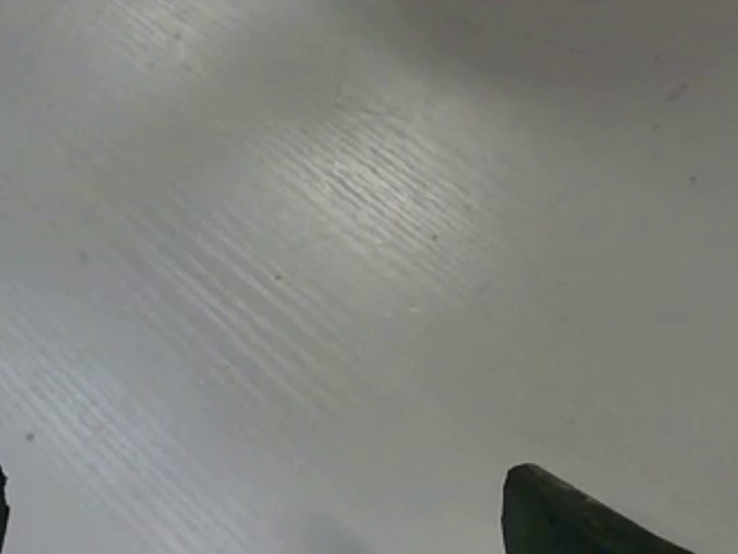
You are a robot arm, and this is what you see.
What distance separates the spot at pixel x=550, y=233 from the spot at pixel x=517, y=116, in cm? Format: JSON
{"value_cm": 3.3}
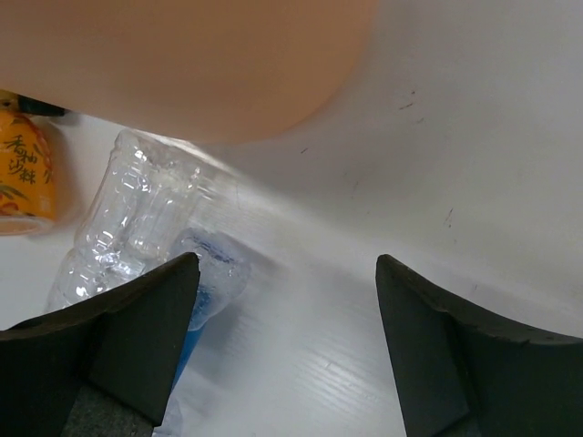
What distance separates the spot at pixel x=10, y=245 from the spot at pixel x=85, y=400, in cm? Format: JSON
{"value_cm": 31.0}
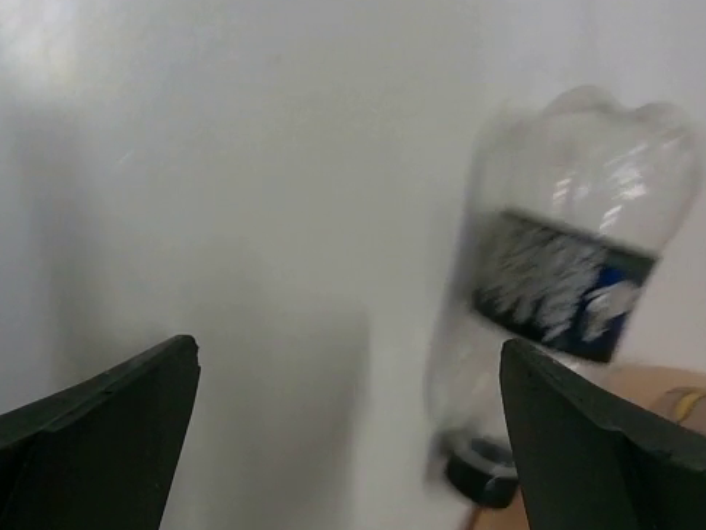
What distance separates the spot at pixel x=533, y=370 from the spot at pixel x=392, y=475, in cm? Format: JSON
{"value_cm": 12.5}
